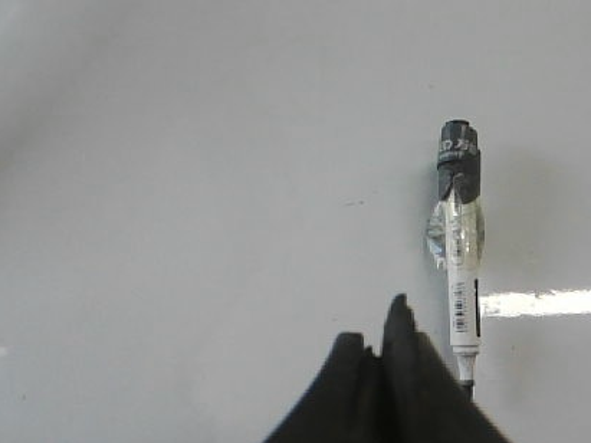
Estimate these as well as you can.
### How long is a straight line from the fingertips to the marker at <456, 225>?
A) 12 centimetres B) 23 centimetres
B

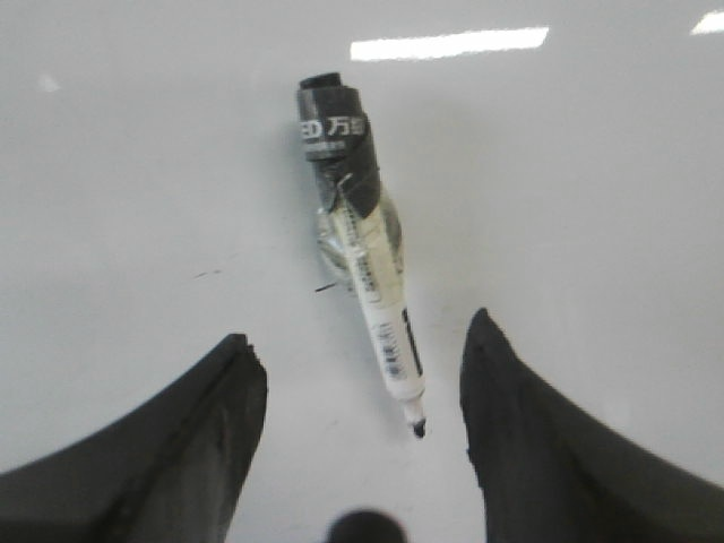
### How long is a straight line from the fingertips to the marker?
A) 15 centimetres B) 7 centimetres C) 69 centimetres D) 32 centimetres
B

